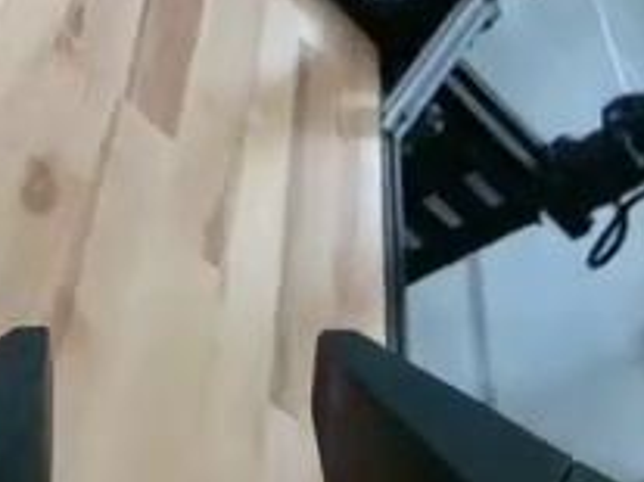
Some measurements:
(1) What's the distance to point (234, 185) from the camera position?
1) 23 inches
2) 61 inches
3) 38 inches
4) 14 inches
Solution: 1)
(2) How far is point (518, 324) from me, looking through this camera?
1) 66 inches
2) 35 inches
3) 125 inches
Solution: 3)
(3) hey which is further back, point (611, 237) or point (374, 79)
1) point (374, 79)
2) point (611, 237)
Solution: 2)
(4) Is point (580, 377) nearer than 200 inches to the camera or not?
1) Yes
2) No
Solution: 1)
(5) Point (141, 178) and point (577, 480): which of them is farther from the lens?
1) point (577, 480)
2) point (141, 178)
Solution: 2)
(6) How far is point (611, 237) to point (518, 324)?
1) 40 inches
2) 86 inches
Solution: 2)
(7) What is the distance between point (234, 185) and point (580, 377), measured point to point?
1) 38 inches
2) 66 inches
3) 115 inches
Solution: 3)
